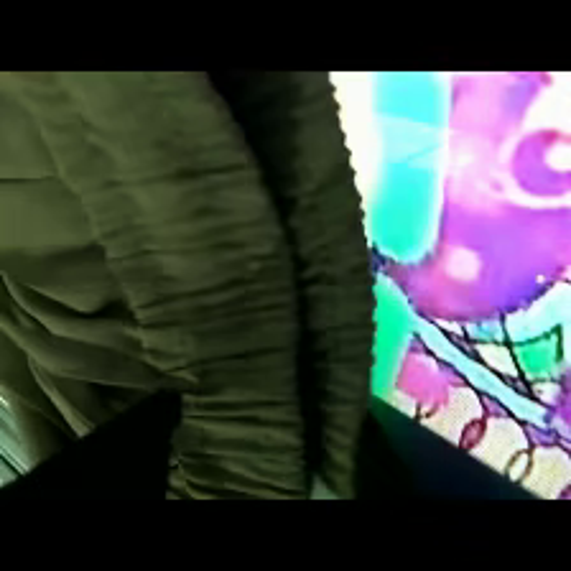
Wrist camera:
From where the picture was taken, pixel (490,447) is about 17.5 cm away.
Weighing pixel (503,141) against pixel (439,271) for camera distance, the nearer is pixel (503,141).
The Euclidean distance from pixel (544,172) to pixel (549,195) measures 0.5 cm.
